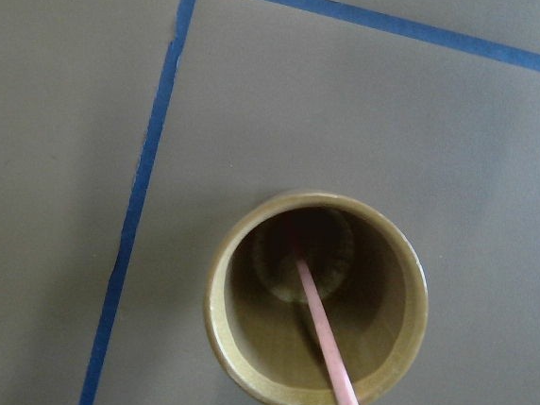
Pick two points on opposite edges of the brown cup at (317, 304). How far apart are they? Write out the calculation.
Actual span ≈ 8.4 cm
Endpoints: (212, 269), (421, 339)
Span in the image = sqrt((421 - 212)^2 + (339 - 269)^2) = 220 px
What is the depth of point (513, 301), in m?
0.287
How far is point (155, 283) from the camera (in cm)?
29.8
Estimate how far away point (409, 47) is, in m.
0.279
